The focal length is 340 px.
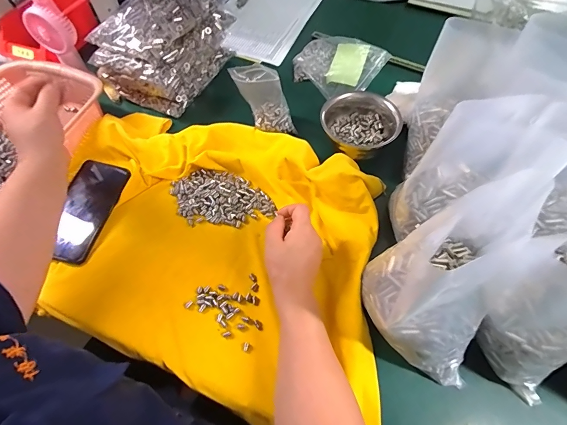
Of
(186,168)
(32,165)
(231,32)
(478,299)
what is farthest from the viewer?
(231,32)

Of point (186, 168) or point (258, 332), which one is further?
point (186, 168)

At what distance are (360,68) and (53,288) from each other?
2.047ft

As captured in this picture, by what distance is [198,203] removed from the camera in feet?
1.71

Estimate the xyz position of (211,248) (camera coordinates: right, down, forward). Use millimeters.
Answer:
(-103, 51, 489)

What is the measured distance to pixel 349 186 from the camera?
485mm

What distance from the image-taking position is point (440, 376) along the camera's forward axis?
0.39m

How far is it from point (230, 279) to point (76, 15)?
666 millimetres

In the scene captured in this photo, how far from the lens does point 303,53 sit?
2.296 feet

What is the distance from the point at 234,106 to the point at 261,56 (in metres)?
0.13

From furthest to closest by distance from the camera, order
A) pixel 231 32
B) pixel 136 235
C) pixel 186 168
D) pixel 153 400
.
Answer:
pixel 231 32
pixel 186 168
pixel 136 235
pixel 153 400

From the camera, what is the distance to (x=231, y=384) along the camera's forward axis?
0.39 meters

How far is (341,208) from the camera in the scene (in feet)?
1.62

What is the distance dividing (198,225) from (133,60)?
298 millimetres

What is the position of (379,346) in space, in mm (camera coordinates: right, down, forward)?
(116, 162, 413)

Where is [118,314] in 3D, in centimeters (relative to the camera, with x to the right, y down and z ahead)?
(-21.2, 13.2, 44.0)

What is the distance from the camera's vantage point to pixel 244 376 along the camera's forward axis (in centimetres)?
39.7

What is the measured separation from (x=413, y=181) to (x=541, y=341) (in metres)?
0.21

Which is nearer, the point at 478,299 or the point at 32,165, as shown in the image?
the point at 478,299

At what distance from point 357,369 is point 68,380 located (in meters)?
0.28

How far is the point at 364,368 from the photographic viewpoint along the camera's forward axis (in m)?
0.39

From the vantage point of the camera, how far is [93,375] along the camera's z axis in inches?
10.57

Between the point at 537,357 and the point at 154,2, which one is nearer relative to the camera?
the point at 537,357
